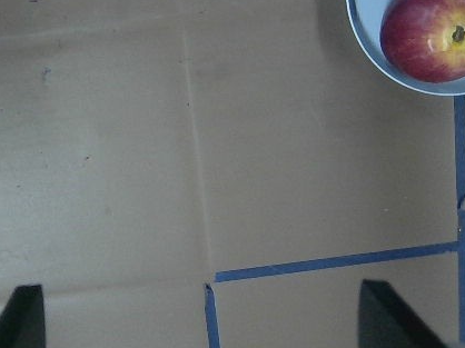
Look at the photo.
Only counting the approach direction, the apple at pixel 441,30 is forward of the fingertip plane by 22.1 cm.
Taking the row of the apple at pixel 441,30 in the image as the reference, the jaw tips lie below it.
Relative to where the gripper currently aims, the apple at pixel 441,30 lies 18.7 cm right and 9.3 cm up.
